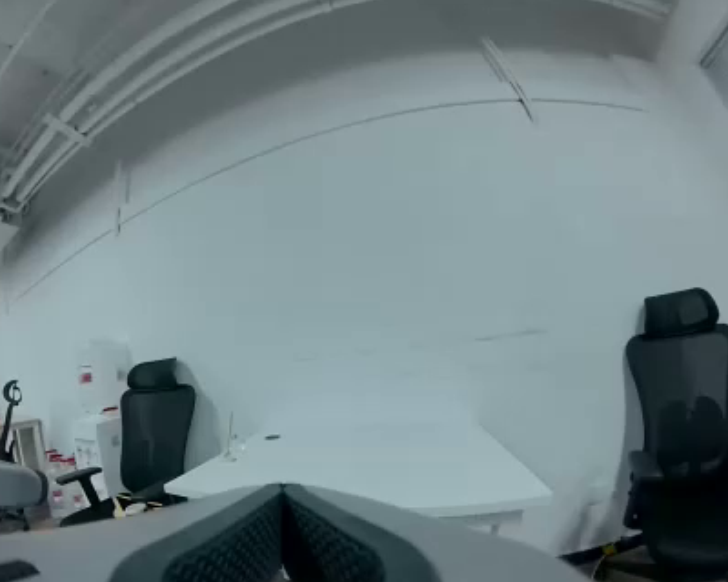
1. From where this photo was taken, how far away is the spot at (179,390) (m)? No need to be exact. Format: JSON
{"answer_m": 1.1}
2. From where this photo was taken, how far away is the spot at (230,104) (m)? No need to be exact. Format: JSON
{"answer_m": 1.5}
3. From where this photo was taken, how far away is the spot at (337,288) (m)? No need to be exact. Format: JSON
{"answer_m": 1.2}
